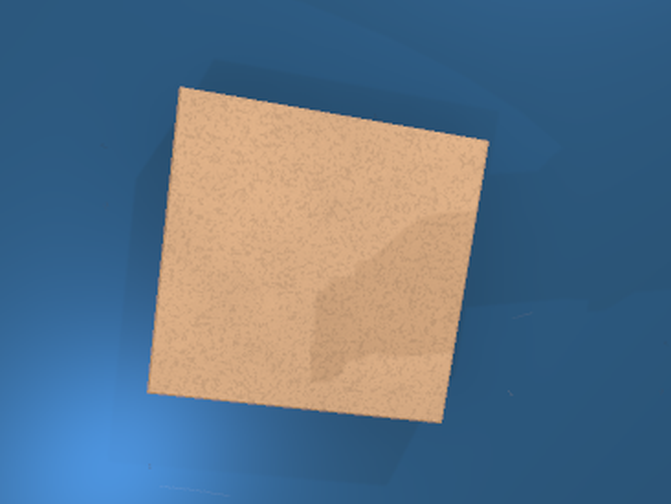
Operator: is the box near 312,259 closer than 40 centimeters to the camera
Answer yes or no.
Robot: Yes
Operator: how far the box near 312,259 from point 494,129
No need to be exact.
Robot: 8 centimeters
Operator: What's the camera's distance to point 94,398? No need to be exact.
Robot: 24 centimeters
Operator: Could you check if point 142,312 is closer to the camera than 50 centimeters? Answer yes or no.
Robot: Yes
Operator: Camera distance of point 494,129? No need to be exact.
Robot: 24 centimeters
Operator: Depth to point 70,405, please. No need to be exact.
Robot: 24 centimeters
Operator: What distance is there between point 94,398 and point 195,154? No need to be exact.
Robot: 9 centimeters
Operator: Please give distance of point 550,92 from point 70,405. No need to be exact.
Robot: 20 centimeters
